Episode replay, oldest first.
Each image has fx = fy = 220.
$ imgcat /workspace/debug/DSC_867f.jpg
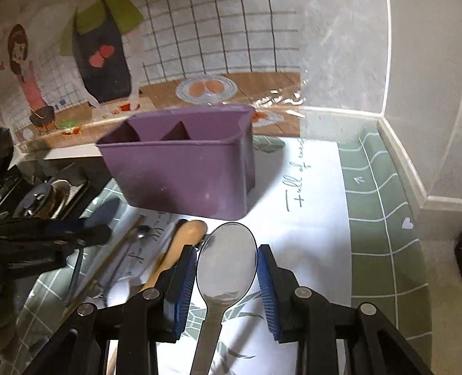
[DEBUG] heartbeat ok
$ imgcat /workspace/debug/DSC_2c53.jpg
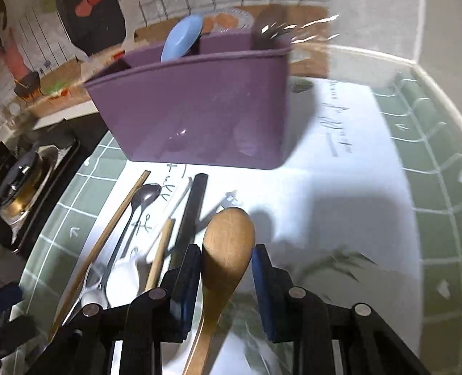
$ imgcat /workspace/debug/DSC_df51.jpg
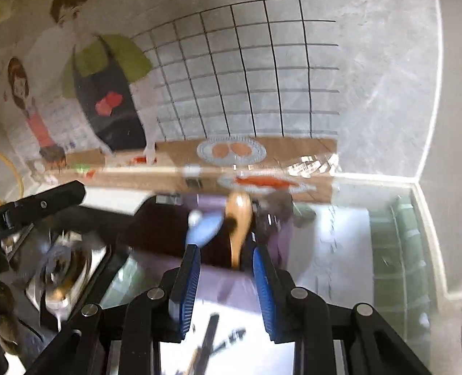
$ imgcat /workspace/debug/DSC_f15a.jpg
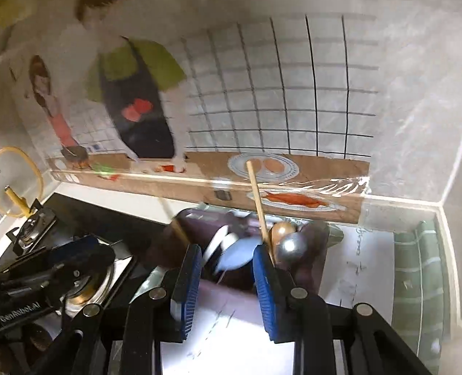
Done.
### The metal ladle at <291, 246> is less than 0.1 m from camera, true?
no

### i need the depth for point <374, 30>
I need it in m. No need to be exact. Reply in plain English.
From where the picture was taken, point <374, 30> is about 0.16 m away.

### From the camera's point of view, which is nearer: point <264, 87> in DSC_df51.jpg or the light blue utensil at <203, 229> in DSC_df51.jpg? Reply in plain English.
Between the light blue utensil at <203, 229> in DSC_df51.jpg and point <264, 87> in DSC_df51.jpg, the nearer to the camera turns out to be the light blue utensil at <203, 229> in DSC_df51.jpg.

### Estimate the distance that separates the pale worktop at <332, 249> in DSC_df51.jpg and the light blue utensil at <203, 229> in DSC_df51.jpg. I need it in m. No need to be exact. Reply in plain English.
distance from the pale worktop at <332, 249> in DSC_df51.jpg to the light blue utensil at <203, 229> in DSC_df51.jpg is roughly 0.19 m

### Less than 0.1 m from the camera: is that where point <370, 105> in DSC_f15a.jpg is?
no

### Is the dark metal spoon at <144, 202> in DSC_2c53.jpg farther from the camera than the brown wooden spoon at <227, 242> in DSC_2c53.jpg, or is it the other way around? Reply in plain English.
Checking the dark metal spoon at <144, 202> in DSC_2c53.jpg against the brown wooden spoon at <227, 242> in DSC_2c53.jpg, the farther from the camera turns out to be the dark metal spoon.

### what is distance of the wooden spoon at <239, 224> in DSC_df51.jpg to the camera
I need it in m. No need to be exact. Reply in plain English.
The wooden spoon at <239, 224> in DSC_df51.jpg appears at a camera distance of 0.23 m.

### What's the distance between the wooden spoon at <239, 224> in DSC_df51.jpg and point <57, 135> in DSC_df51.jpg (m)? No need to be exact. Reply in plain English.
A string stretched from the wooden spoon at <239, 224> in DSC_df51.jpg to point <57, 135> in DSC_df51.jpg would measure 0.59 m.

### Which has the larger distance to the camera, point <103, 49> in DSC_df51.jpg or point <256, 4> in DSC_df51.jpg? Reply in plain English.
Of point <103, 49> in DSC_df51.jpg and point <256, 4> in DSC_df51.jpg, the one with the larger depth is point <103, 49> in DSC_df51.jpg.

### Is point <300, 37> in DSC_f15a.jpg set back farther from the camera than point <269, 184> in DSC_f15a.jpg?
no

